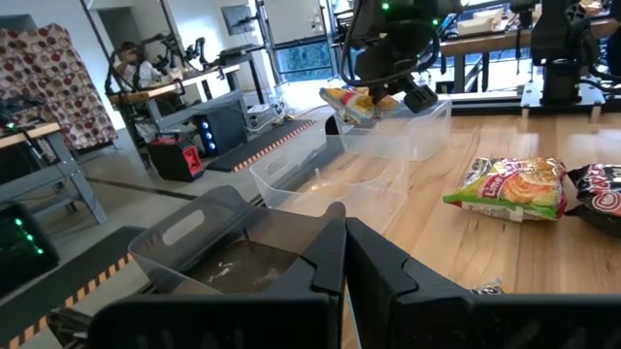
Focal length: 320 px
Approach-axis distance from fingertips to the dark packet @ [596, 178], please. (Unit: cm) 19.6 centimeters.
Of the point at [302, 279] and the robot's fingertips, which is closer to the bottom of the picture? The point at [302, 279].
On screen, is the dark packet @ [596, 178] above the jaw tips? Yes.
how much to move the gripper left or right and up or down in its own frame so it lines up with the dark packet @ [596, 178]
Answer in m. Right: 0.272 meters and down: 0.052 meters.
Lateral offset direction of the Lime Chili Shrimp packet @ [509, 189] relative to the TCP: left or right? Right.
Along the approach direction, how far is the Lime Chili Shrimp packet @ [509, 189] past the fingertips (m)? 0.222 meters.
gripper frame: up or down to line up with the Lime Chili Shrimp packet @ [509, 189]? Down.
